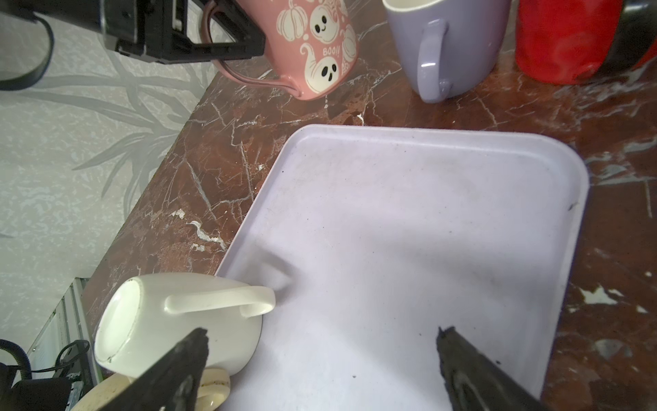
Which side edge of the image, right or left, would the beige mug @ <213, 393> reach first if pushed sideways along the shortest route out?
Answer:
left
Suppose a haze effect is added that grows stronger toward the top of the picture; which of the beige mug @ <213, 393> or the pink ghost-print mug @ <311, 46> looks hazier?
Answer:
the pink ghost-print mug
Which way should the beige mug @ <213, 393> slide to get farther from the centre of the photo, left or right?
Answer:
left
